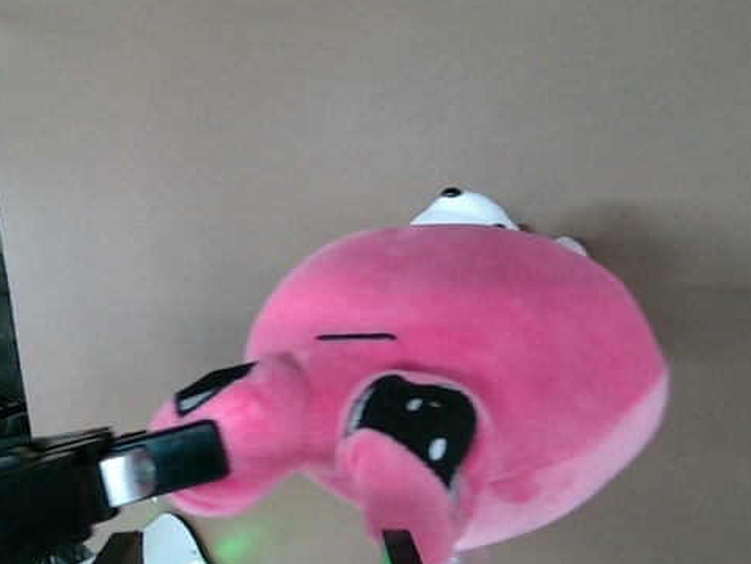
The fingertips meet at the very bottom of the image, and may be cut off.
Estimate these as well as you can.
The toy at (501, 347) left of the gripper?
No

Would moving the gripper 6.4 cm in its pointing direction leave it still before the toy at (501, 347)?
No

